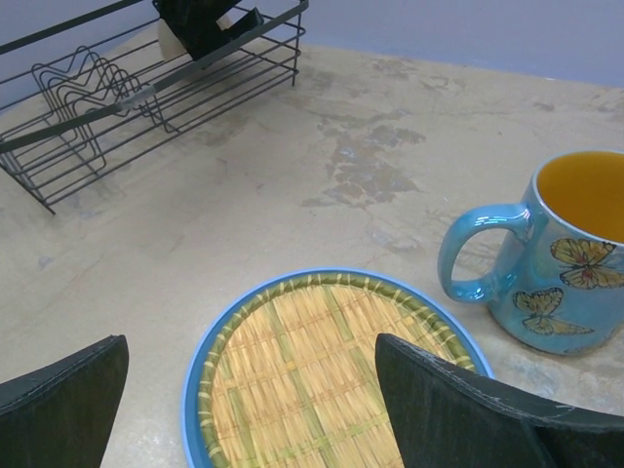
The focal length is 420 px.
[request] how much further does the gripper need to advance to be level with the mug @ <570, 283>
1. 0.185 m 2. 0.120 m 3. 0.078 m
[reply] 3
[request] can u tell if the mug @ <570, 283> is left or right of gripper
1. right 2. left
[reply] 1
